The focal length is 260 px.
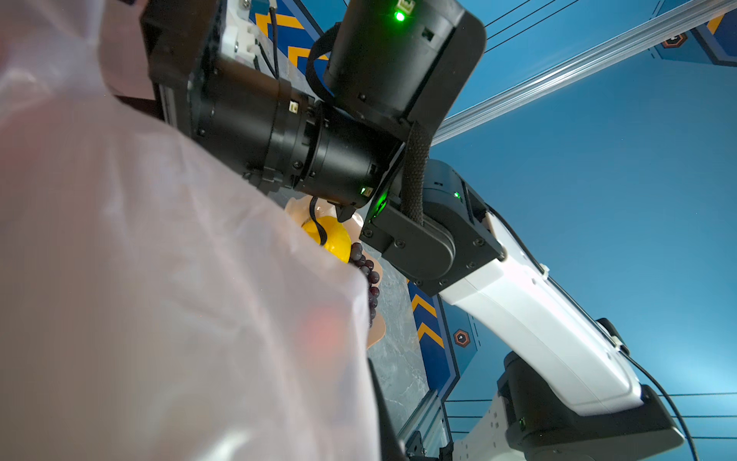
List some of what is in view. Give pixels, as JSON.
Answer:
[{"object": "yellow fruit", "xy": [332, 234]}]

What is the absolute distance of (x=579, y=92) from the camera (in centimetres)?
71.9

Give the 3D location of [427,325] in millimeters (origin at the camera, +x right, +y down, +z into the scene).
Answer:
(212, 291, 808)

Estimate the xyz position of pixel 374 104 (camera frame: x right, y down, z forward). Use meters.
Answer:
(0.007, -0.055, 0.126)

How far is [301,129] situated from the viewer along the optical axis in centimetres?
13.7

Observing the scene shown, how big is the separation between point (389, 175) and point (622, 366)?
239mm

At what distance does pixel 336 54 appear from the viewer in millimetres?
124

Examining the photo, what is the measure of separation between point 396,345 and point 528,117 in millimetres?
722

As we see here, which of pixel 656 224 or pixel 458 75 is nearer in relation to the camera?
pixel 458 75

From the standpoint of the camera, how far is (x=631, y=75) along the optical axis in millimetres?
670

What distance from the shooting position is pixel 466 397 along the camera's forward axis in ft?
2.391

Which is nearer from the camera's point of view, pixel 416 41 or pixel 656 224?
pixel 416 41

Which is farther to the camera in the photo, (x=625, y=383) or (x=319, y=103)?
(x=625, y=383)

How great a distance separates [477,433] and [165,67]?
446 mm

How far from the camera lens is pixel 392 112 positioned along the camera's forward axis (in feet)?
0.418

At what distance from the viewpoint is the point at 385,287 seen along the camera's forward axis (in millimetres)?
638

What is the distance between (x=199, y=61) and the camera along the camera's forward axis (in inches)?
3.86

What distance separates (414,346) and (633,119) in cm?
78.4
